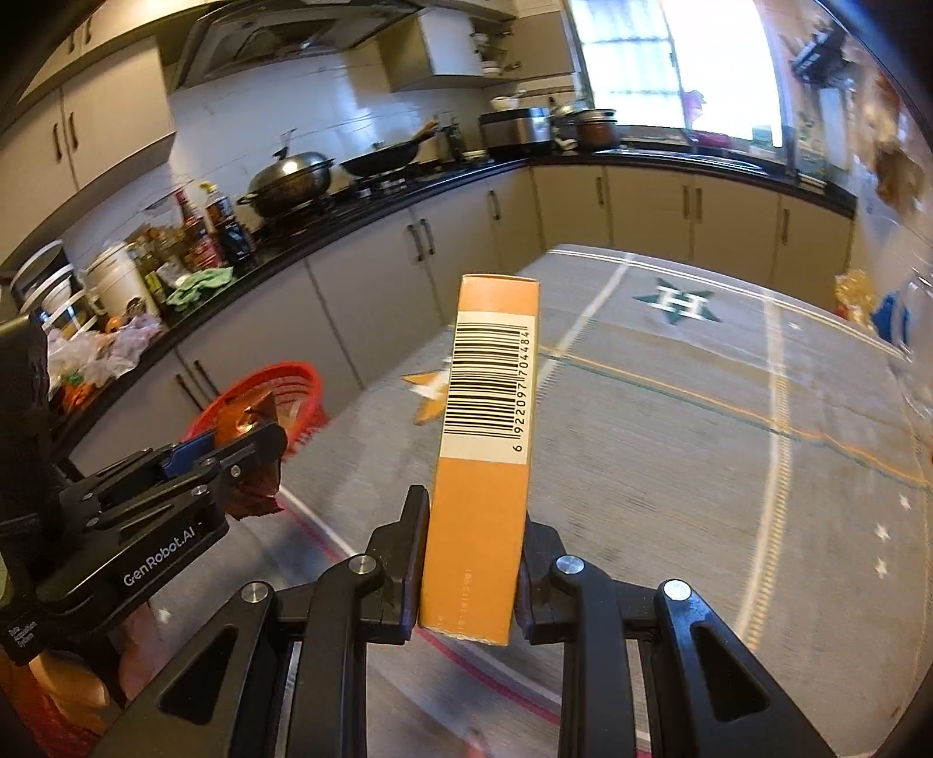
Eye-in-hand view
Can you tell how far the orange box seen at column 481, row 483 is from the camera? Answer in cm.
Roughly 8.6 cm.
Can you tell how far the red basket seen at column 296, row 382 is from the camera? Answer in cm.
Roughly 40.7 cm.
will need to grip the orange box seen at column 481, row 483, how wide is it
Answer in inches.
Roughly 0.9 in.
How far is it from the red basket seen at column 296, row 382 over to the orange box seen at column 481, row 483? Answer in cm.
Roughly 38.4 cm in a straight line.
